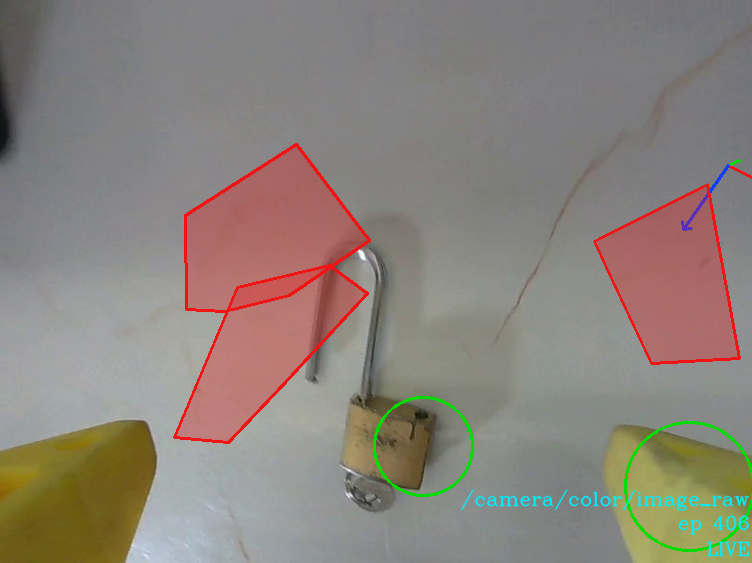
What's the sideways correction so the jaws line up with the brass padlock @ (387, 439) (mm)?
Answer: right: 3 mm
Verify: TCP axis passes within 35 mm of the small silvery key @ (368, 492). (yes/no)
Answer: no
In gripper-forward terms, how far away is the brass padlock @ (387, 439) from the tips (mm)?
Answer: around 46 mm
